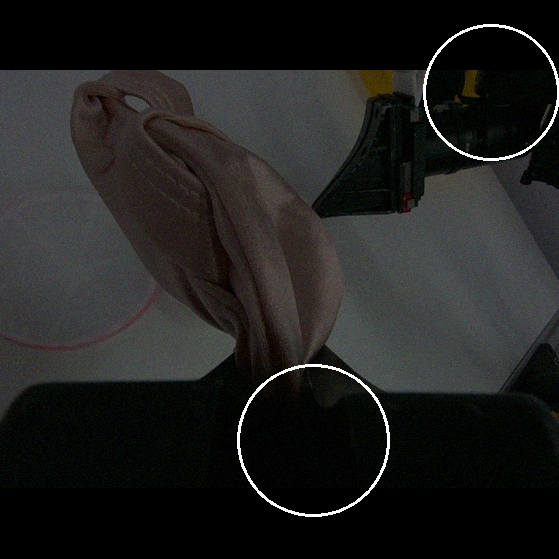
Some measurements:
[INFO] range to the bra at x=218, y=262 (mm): 95
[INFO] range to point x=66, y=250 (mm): 328
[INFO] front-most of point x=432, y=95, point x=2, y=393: point x=2, y=393
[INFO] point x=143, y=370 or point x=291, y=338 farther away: point x=143, y=370
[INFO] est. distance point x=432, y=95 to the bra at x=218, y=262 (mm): 701
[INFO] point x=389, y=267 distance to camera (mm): 509
